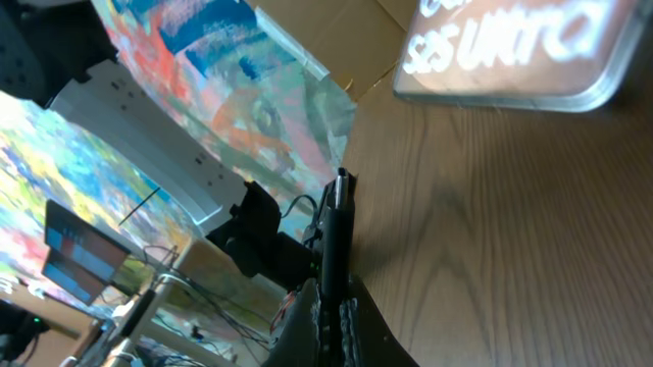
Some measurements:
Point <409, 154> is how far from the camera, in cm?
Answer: Around 48.9 centimetres
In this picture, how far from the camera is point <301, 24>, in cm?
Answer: Around 78.3 centimetres
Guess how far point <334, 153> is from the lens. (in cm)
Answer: Around 102.6 centimetres
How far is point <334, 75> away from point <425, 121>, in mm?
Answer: Around 406 millimetres
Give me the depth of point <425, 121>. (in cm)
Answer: Around 50.8 centimetres
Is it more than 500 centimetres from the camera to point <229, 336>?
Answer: No
